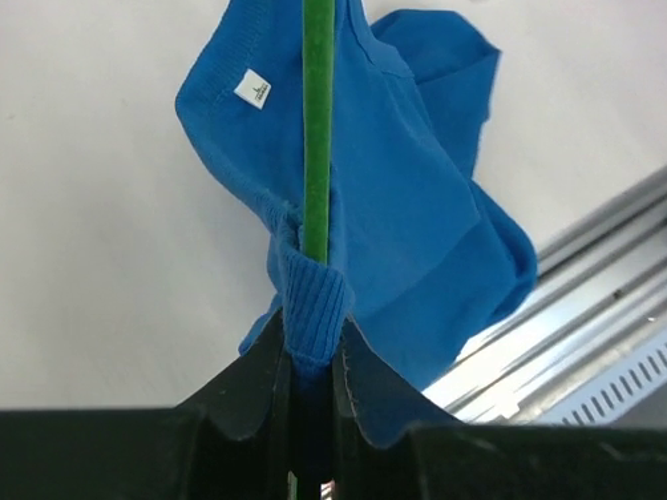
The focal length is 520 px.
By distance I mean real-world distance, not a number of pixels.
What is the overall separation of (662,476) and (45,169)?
443mm

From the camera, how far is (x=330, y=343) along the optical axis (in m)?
0.106

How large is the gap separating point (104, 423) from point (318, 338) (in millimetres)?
73

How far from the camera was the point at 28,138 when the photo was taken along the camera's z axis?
394 millimetres

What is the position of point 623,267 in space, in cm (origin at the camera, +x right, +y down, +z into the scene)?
(26.1, 1.6, 47.6)

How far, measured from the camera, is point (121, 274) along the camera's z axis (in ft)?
1.289

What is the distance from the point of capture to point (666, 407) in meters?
0.459

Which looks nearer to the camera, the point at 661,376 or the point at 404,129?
the point at 404,129

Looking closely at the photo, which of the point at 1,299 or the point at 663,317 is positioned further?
the point at 663,317

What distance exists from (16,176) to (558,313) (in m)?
0.460

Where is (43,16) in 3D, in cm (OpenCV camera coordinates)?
(-23.8, -19.1, 41.0)

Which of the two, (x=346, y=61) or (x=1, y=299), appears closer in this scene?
(x=346, y=61)

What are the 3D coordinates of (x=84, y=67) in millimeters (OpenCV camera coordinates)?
(-203, -149, 411)

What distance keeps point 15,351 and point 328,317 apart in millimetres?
359

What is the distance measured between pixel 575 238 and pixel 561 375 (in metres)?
0.121

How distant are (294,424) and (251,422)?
0.116 ft

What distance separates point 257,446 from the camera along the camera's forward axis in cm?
6.2

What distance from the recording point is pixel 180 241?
1.328 ft

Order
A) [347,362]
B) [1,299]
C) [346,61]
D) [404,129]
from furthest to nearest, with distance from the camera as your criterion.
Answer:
[1,299] → [404,129] → [346,61] → [347,362]

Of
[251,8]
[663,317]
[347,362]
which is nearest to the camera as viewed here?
[347,362]

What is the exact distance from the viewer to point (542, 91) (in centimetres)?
48.7

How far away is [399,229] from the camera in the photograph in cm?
32.6

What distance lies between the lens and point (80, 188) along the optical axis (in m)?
0.396
